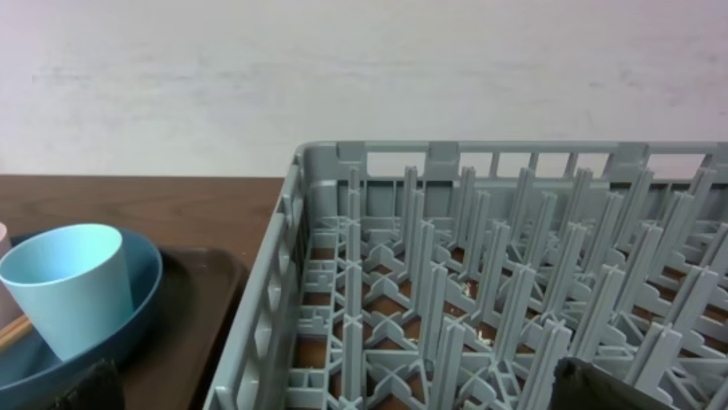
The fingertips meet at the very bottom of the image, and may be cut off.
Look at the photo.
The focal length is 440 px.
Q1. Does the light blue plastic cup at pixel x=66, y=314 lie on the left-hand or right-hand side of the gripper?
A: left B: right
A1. A

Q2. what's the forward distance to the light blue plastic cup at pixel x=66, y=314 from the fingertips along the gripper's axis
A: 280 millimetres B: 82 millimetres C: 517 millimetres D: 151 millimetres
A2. D

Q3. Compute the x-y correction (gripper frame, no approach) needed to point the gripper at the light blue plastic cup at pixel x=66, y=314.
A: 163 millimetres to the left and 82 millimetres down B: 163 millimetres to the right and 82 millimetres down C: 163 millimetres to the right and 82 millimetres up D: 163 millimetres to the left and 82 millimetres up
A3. A

